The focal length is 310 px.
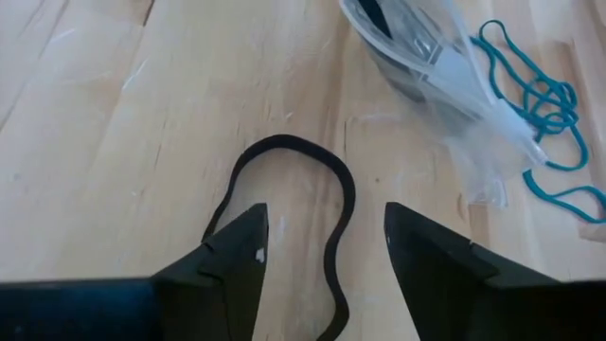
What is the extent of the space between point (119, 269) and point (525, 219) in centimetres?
24.2

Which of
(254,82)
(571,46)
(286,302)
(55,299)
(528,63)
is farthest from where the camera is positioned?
(571,46)

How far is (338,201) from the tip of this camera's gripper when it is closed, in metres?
0.068

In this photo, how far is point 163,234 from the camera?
149 millimetres

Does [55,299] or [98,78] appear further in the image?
[98,78]

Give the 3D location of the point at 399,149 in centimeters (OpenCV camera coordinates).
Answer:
(6.3, -1.3, 19.8)

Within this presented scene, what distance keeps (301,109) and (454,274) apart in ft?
0.464

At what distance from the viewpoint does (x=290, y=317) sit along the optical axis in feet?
0.491

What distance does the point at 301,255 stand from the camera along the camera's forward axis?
6.34 inches

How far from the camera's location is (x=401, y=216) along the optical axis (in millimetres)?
95

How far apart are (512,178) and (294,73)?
167mm

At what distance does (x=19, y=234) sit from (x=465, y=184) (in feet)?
0.799

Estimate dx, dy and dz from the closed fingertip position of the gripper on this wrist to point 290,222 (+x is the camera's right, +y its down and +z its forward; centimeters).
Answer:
(-1.7, 1.0, 5.6)

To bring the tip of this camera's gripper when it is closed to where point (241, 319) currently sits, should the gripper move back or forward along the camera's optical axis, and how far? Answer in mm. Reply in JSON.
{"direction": "back", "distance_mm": 35}

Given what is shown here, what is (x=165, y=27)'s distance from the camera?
187 mm

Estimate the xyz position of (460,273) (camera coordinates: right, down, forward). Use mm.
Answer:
(34, 22, 65)

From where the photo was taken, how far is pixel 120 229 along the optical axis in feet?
0.476

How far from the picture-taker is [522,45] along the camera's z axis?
0.265 m

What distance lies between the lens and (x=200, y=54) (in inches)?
7.37

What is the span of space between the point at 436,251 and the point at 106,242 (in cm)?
14.2

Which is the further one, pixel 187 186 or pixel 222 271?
pixel 187 186

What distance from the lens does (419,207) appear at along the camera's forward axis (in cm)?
18.8

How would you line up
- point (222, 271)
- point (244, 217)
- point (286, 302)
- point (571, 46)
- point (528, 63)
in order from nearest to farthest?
point (222, 271) < point (244, 217) < point (286, 302) < point (528, 63) < point (571, 46)

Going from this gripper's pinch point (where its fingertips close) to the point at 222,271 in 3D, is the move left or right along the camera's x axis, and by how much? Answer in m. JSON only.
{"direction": "left", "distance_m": 0.026}

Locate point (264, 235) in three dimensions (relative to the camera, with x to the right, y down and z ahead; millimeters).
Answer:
(-12, 20, 95)

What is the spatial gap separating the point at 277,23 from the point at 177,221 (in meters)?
0.145
